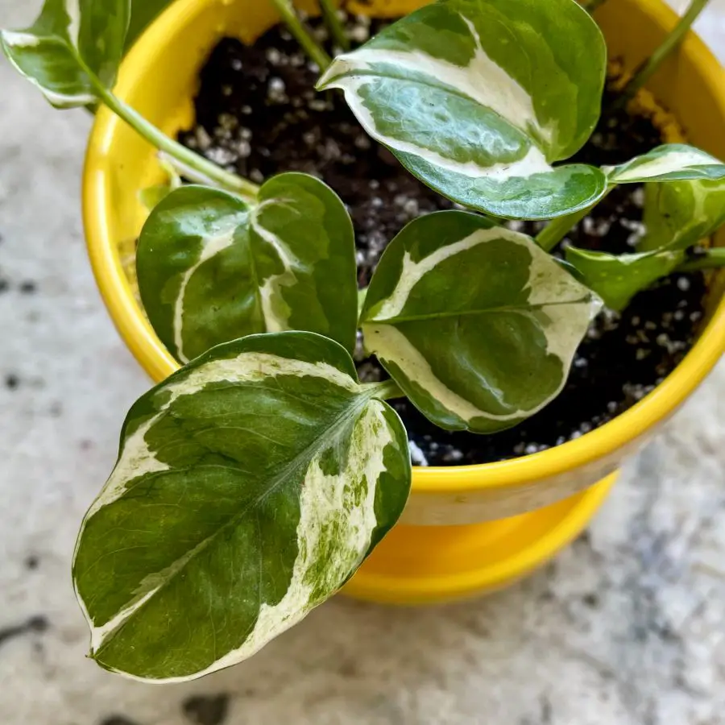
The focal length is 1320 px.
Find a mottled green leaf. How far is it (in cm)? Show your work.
Position in the image: (238, 506)
Endpoints: (100, 663), (354, 366)
Size in the image = √((354 − 100)² + (663 − 366)²) = 391 px
Physical size ≈ 7.5 cm
Depth = focal length × physical size / size in the image = 1320 × 7.5 / 391 = 25.3 cm
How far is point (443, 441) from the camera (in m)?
0.343
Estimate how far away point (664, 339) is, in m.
0.354
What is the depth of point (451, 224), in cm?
28.3
